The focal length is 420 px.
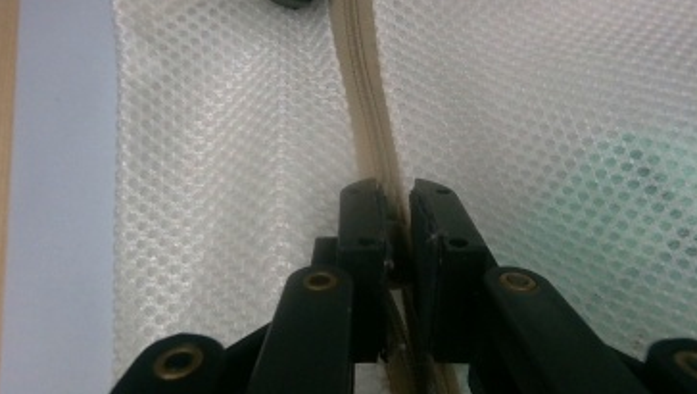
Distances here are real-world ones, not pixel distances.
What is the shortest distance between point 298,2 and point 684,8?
12.6 centimetres

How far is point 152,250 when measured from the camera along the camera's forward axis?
0.118 meters

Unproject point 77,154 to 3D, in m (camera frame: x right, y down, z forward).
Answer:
(-0.090, -0.014, 0.138)

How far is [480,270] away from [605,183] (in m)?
0.052

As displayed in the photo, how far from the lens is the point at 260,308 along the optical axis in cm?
9.9

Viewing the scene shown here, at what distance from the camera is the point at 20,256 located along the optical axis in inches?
5.15

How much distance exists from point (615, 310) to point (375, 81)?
0.090 metres

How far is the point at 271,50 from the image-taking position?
0.138m

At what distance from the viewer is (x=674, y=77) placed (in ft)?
0.411

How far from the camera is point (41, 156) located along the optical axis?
139 mm

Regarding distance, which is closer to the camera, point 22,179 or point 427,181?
point 427,181

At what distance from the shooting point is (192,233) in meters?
0.121

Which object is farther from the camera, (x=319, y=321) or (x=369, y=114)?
(x=369, y=114)

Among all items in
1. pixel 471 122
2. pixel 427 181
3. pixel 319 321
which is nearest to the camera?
pixel 319 321

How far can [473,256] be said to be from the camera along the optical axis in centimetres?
7.1

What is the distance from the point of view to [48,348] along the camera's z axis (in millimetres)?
123

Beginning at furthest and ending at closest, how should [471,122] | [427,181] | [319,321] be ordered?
[471,122] > [427,181] > [319,321]

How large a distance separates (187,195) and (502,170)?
9.0 cm

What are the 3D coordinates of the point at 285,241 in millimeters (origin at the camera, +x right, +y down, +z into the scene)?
(-17, 12, 111)

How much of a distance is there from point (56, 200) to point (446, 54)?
0.443 feet

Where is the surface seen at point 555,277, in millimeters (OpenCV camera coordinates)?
(48, 19, 95)

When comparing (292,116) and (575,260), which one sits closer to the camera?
(575,260)

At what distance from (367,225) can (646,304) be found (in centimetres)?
6.5
